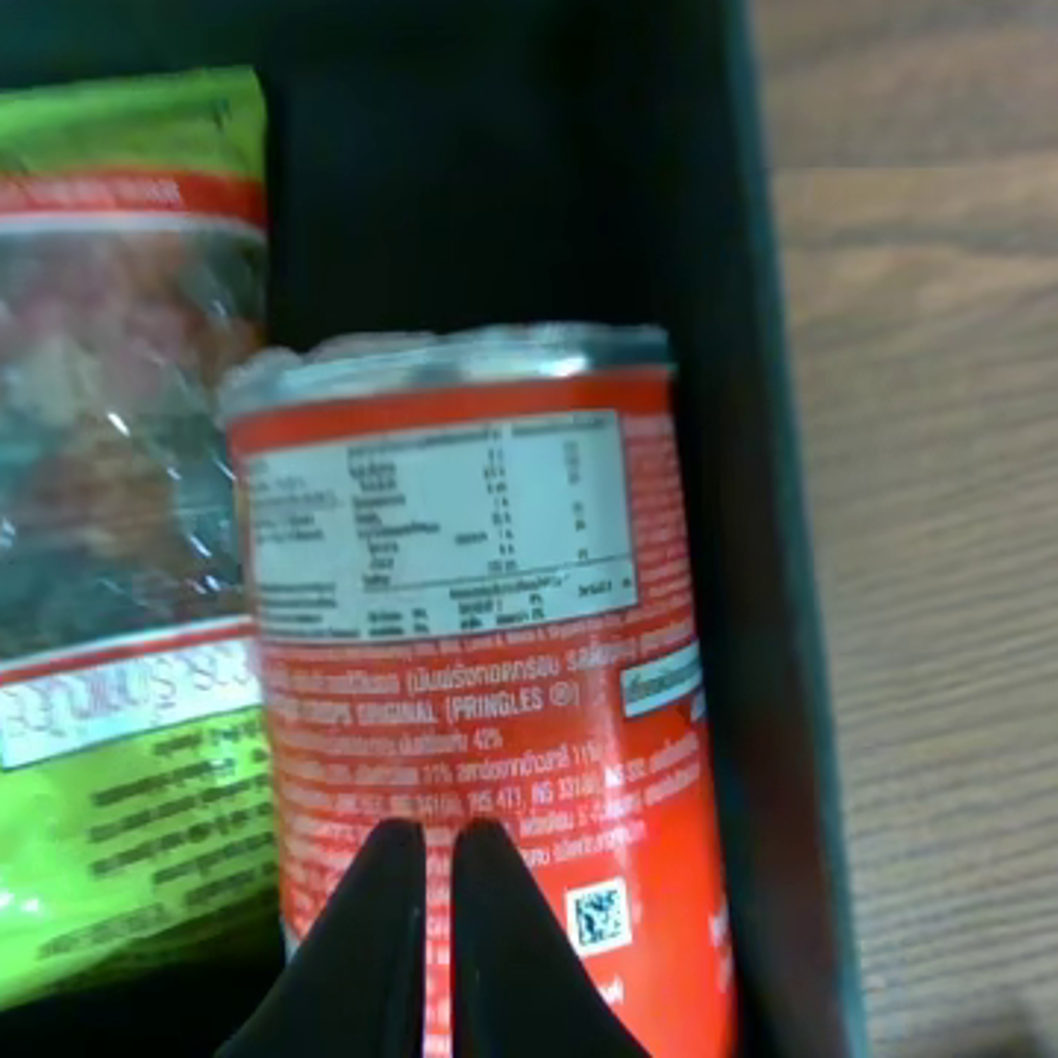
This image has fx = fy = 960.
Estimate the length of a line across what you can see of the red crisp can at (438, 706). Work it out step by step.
Physical size ≈ 5.7 cm
Edge pixels: (269, 724), (702, 680)
Apparent size = sqrt((702 - 269)^2 + (724 - 680)^2) = 435 px
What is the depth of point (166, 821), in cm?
14.6
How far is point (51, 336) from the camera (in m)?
0.142
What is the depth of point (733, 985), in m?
0.126
